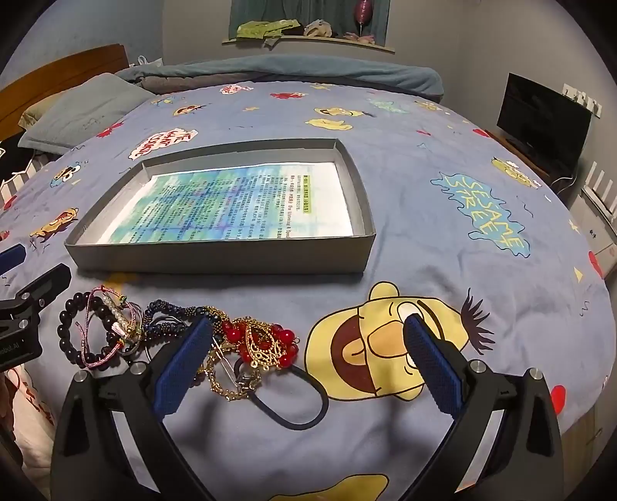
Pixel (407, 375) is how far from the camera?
Approximately 13 cm
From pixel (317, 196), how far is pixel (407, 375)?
Approximately 19 cm
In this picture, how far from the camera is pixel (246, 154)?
Approximately 29 cm
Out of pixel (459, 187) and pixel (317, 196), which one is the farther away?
Pixel (459, 187)
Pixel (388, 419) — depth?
Approximately 11 cm
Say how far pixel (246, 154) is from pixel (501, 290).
Approximately 34 cm
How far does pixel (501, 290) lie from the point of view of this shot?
Approximately 17 cm
